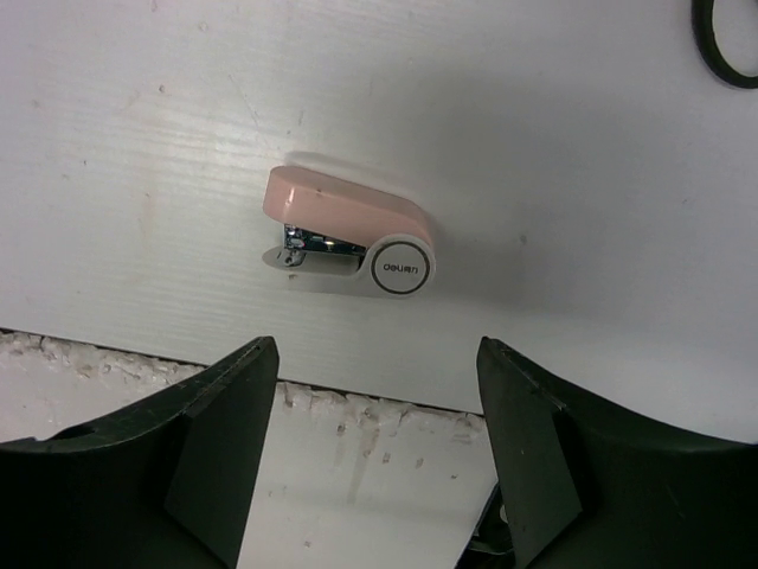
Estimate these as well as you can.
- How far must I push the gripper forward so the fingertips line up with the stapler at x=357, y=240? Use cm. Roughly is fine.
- Approximately 4 centimeters
